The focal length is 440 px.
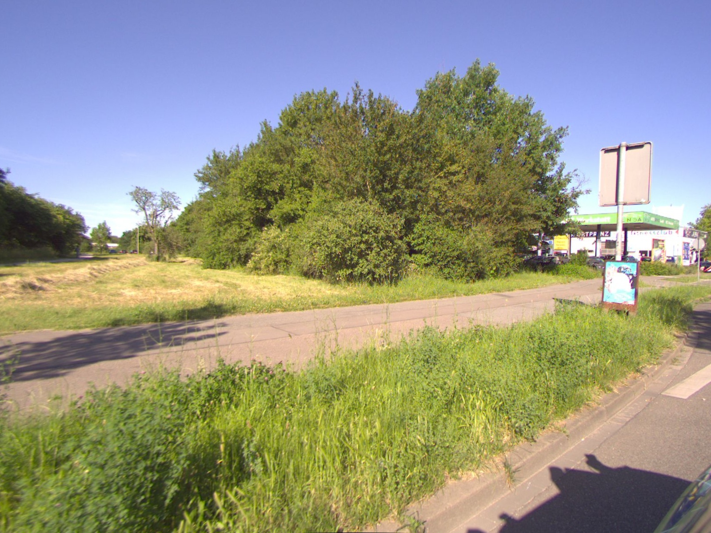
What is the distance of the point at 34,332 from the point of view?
6435mm

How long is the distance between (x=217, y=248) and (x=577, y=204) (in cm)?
2195

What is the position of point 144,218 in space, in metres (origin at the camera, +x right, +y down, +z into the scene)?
(-21.67, -4.73, 45.25)

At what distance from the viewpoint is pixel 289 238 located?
65.1ft

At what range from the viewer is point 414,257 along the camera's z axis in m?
18.1

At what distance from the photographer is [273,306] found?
9.57m

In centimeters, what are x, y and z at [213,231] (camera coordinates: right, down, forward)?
(-917, -218, 2858)

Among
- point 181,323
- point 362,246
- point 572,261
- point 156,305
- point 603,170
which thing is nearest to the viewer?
point 181,323

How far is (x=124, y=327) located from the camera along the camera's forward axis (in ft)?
23.4

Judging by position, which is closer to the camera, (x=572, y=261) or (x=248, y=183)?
(x=248, y=183)

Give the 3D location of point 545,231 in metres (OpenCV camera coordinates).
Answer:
(12.47, -2.22, 28.93)

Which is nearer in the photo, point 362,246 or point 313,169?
point 362,246

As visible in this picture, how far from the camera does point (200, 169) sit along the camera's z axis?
31.9 m

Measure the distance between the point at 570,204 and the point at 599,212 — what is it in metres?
24.5

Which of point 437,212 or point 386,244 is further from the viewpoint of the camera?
point 437,212

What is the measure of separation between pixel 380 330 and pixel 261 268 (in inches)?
586

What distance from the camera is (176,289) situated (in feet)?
42.7

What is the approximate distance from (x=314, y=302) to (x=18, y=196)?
51893 millimetres

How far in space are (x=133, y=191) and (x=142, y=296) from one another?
130 feet

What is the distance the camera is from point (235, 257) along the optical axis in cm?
2686

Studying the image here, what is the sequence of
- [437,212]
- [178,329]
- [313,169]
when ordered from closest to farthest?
[178,329] < [437,212] < [313,169]

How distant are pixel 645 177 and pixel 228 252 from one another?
2037 cm

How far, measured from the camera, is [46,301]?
951cm
